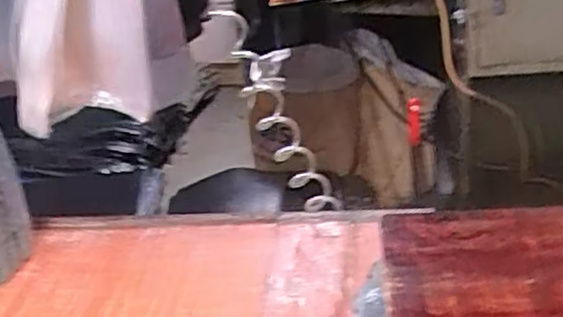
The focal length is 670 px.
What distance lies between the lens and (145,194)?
254.4cm

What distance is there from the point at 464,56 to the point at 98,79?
0.985 metres

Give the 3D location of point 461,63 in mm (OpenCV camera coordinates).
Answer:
(470, -247, 1734)

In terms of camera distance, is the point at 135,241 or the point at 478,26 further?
the point at 478,26

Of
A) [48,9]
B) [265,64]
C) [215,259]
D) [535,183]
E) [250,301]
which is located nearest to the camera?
[48,9]

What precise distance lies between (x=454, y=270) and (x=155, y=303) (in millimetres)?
552

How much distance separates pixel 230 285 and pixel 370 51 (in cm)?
148.1

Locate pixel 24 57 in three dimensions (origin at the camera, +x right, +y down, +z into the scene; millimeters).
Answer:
(-415, -164, 1072)

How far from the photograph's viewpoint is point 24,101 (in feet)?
3.529

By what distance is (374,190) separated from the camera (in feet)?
8.375

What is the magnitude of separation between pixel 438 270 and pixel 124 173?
2.226 meters

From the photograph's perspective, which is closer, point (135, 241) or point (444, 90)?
point (135, 241)

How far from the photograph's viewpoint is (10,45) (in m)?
1.062

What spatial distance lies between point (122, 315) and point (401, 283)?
1.732 ft

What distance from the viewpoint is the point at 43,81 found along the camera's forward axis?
3.546 ft

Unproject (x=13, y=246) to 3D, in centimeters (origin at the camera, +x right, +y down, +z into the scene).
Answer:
(-50.3, 16.5, 126.3)

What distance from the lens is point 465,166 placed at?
216.1 centimetres

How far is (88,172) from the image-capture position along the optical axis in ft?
9.193

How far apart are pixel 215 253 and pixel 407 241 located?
0.545m

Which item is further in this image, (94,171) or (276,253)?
(94,171)

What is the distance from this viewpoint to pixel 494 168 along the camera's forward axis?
2107mm

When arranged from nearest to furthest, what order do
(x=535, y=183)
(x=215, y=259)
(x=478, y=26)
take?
(x=215, y=259) → (x=478, y=26) → (x=535, y=183)

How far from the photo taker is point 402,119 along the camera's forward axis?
2302mm
